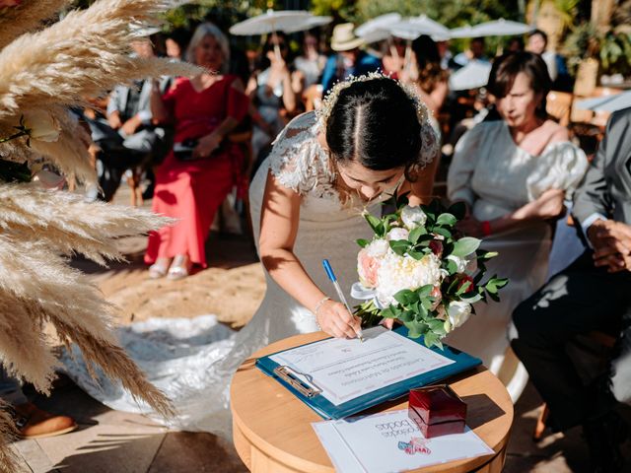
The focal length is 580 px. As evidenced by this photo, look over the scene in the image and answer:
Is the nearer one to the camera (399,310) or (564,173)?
(399,310)

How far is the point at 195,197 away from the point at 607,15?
41.1 feet

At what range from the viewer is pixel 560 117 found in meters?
5.45

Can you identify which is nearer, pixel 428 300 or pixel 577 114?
pixel 428 300

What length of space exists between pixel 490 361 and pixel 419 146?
54.8 inches

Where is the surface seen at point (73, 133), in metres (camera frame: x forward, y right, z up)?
(1.00, -0.42, 0.18)

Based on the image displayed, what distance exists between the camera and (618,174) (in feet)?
8.58

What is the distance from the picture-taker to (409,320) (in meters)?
1.62

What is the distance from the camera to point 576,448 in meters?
2.66

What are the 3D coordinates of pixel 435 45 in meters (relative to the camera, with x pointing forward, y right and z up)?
(4.78, 0.98, 1.56)

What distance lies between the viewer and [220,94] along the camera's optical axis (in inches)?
191

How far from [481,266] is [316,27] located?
305 inches

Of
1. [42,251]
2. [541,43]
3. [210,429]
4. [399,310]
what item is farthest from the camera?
[541,43]

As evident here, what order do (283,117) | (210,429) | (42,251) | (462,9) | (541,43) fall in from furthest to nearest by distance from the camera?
(462,9) → (541,43) → (283,117) → (210,429) → (42,251)

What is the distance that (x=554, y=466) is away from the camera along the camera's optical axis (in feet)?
8.25

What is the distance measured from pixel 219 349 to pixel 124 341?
2.30ft

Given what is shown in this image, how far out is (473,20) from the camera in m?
17.3

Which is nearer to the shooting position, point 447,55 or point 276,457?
point 276,457

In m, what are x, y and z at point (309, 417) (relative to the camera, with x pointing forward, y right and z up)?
(1.50, -0.02, -0.47)

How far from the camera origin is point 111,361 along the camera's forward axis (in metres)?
0.99

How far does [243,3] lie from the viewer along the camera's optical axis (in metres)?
16.5

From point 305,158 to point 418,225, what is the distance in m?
0.59

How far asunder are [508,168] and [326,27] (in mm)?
14987
